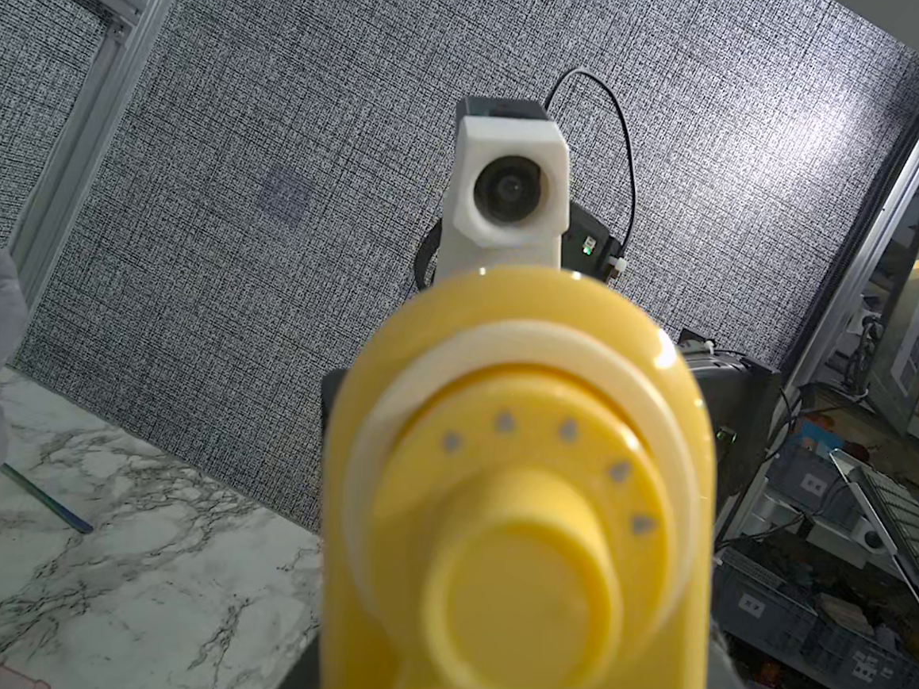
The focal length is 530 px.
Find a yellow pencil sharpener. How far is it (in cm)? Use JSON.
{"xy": [521, 449], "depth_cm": 5.6}
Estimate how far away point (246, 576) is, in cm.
55.2
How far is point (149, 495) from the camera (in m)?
0.580
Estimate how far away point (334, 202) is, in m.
0.723
